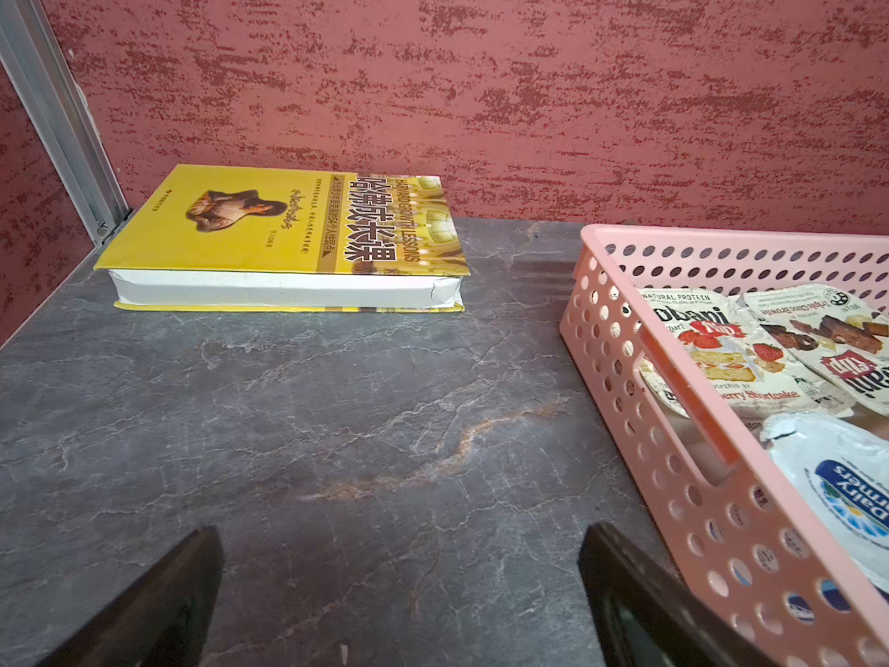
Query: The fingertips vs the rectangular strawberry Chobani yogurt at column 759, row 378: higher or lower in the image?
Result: Lower
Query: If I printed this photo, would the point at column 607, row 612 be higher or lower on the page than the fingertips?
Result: Lower
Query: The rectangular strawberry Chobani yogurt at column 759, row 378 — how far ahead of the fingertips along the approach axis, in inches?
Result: 4.7 in
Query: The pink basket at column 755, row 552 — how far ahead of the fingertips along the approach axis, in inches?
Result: 1.1 in
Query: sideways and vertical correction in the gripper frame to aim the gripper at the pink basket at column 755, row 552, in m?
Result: Right 0.135 m / down 0.047 m
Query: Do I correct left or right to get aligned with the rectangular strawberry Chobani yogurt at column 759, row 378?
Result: Right
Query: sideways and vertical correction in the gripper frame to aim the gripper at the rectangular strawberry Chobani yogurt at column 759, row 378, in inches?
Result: Right 8.2 in / down 1.4 in
